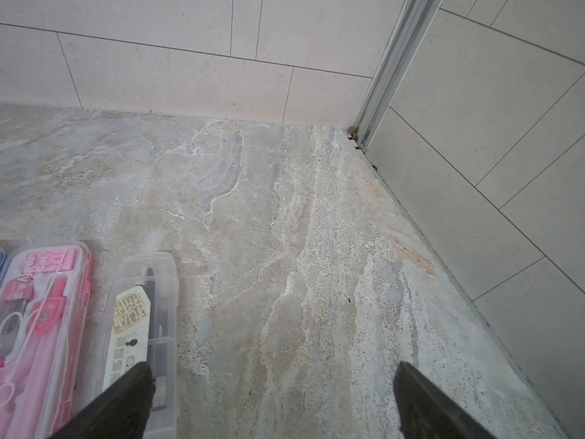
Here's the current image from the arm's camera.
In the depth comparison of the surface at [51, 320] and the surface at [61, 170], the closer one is the surface at [51, 320].
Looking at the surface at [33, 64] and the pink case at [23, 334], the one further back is the surface at [33, 64].
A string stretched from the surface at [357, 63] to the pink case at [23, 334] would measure 47.5 cm.
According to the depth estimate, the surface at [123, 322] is 15.8 cm from the camera.
